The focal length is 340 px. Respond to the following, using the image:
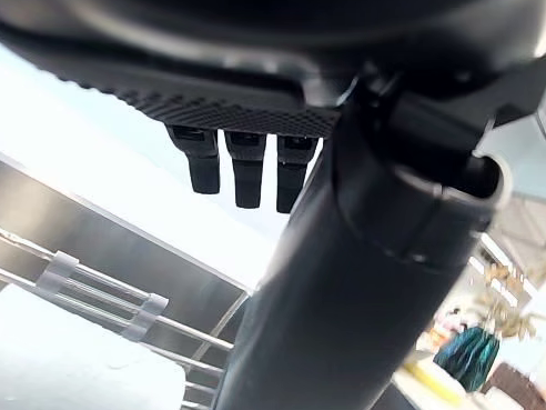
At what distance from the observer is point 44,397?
0.583 ft

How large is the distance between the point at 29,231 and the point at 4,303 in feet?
0.702

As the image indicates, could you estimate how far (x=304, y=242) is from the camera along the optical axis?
0.205ft

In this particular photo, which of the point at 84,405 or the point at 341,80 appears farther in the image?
the point at 84,405

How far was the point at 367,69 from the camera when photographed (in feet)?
0.163

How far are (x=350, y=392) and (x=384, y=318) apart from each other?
2.0cm

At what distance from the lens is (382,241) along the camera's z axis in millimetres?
55

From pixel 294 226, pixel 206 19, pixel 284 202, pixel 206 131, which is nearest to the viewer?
pixel 206 19

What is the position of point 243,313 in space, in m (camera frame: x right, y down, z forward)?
(-0.041, 0.155, 0.479)

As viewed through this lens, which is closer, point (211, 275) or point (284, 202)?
point (284, 202)

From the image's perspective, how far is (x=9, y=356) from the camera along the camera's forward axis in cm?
17.8

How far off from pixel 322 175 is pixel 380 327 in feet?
0.100

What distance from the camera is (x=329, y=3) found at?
43 mm

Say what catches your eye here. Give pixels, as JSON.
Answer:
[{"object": "cup", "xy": [39, 387]}]

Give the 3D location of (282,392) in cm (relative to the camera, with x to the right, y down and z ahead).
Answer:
(0.2, 4.1, 7.3)

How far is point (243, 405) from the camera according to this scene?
0.261 feet

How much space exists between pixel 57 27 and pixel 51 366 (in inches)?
7.73

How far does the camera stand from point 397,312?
5.9 cm
